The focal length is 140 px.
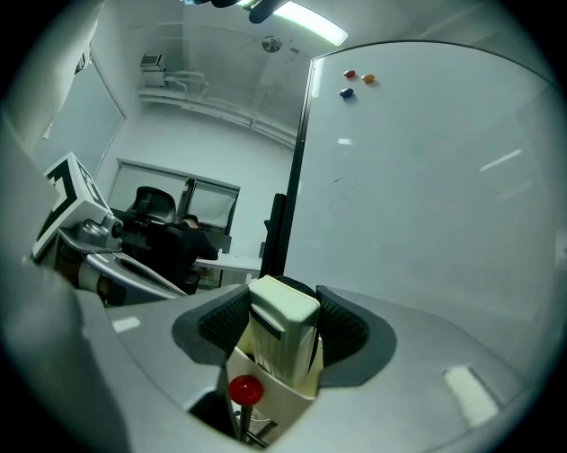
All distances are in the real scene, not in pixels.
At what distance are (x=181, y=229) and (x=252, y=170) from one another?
144.2 cm

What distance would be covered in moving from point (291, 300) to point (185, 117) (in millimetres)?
2796

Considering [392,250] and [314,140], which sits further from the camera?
[314,140]

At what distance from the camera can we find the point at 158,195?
0.608 meters

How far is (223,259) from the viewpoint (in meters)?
1.437

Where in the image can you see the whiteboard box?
[285,395]

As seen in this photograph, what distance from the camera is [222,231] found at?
2088 millimetres

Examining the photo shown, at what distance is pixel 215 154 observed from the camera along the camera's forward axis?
1.785 m

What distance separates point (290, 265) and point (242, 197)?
194.8 centimetres

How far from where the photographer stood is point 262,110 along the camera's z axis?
1.959 metres

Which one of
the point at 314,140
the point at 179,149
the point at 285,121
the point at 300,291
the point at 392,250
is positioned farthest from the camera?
the point at 285,121

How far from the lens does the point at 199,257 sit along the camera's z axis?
117.6cm

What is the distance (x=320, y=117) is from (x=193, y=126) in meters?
2.434

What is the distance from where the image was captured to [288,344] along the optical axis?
0.224ft

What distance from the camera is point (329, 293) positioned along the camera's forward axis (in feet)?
0.248

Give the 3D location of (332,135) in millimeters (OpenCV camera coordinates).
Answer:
(85, -159, 202)

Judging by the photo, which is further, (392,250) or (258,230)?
(258,230)

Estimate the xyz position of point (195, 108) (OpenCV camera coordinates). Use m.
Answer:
(-1.311, -1.733, 1.394)

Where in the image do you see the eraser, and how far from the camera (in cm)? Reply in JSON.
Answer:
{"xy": [282, 318], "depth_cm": 7.0}
